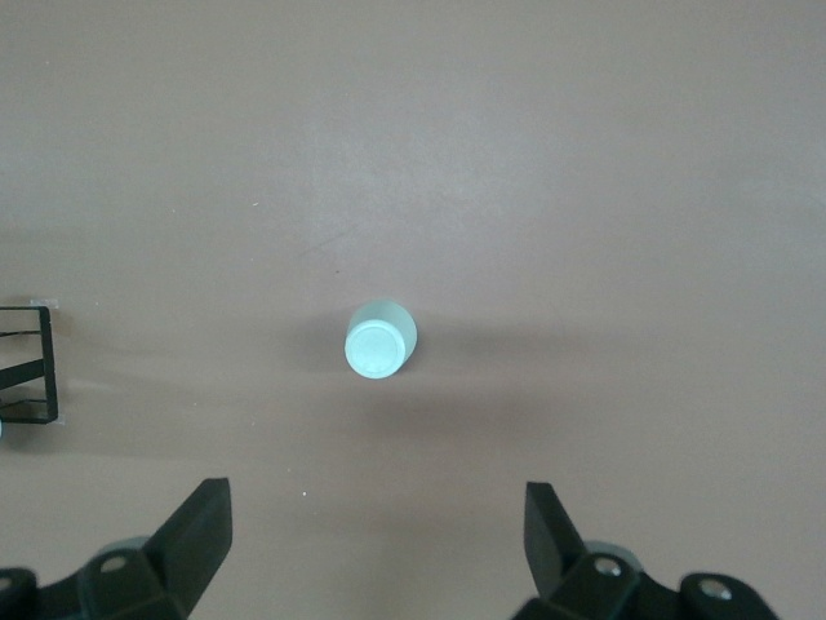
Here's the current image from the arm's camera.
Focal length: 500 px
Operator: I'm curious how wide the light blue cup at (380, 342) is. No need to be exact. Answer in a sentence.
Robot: The estimated width of the light blue cup at (380, 342) is 0.06 metres.
